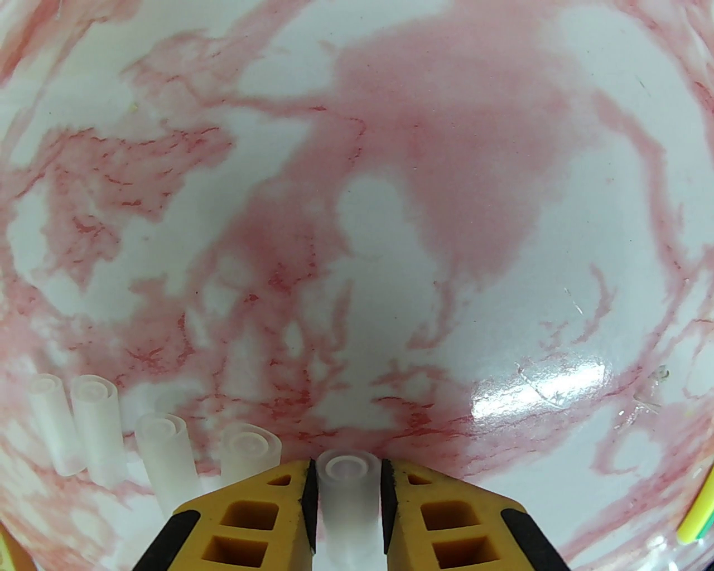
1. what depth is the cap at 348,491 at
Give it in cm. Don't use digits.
nine centimetres
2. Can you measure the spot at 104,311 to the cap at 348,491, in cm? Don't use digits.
eight centimetres
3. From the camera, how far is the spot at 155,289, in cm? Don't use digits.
eight centimetres
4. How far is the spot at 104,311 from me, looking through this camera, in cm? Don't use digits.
nine centimetres
